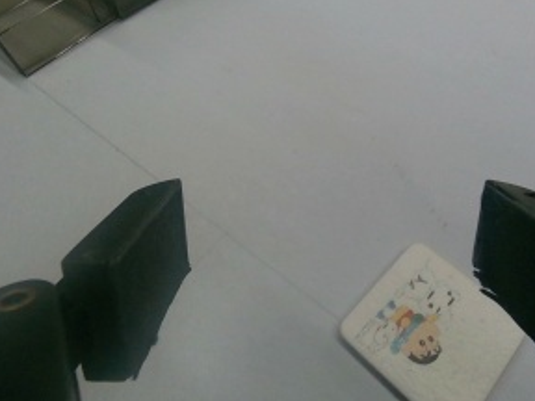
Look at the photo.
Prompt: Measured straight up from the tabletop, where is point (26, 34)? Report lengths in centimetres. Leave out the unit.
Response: 2.4

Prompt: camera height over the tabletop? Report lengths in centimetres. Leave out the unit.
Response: 17.8

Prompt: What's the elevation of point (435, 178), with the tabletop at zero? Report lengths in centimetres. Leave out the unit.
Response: 0.0

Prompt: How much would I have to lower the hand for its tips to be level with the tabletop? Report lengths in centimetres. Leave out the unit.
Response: 8.1

